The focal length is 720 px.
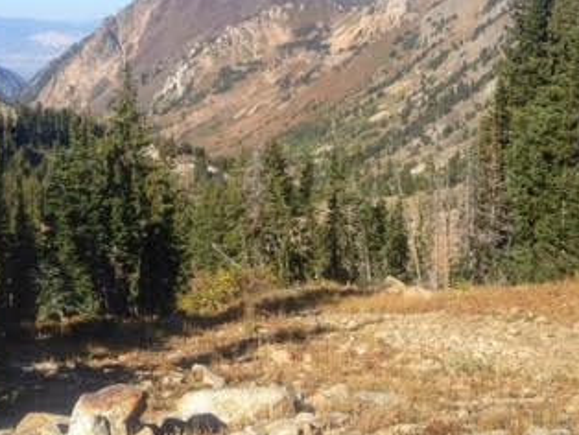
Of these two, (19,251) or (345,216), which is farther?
(345,216)

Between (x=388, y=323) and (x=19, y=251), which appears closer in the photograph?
(x=388, y=323)

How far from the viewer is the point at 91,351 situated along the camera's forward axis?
27043 mm

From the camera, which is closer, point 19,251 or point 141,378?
point 141,378

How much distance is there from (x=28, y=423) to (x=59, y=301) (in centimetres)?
4726

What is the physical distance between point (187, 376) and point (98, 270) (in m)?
35.9

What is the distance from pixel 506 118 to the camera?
5302cm

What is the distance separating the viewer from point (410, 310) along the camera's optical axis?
30383 millimetres

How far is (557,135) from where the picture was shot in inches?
1741

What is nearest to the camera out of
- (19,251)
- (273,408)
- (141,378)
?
(273,408)

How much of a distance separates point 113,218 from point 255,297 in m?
17.3

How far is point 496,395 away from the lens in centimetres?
1483

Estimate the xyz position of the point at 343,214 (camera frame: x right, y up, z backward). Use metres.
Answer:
(5.94, 0.36, -77.72)

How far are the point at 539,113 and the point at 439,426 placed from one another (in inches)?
1444

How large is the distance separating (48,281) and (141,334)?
107 ft

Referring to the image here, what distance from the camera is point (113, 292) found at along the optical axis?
2188 inches

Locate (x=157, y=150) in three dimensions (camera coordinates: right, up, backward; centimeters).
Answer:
(-1122, 578, -6092)

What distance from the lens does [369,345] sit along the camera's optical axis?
22.2 meters

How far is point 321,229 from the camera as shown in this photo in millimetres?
76039

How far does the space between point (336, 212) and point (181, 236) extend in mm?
19561

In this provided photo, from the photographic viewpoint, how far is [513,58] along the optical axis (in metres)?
49.8

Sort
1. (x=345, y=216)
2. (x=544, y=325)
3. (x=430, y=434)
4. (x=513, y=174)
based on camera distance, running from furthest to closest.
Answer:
(x=345, y=216)
(x=513, y=174)
(x=544, y=325)
(x=430, y=434)

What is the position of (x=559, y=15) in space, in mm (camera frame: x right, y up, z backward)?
(16986, 12692, -43991)
